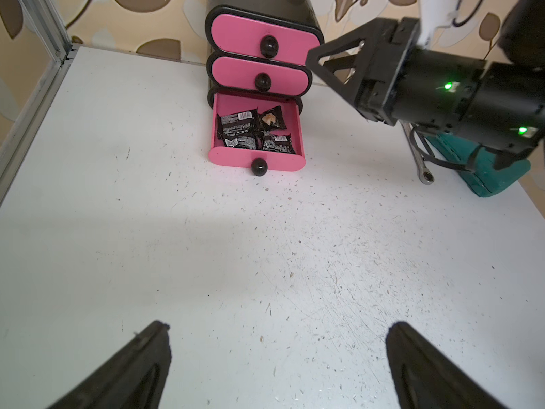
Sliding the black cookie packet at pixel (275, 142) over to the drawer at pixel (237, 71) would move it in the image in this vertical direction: up.
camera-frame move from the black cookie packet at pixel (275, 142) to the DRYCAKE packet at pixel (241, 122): 65 millimetres left, 33 millimetres up and 9 millimetres back
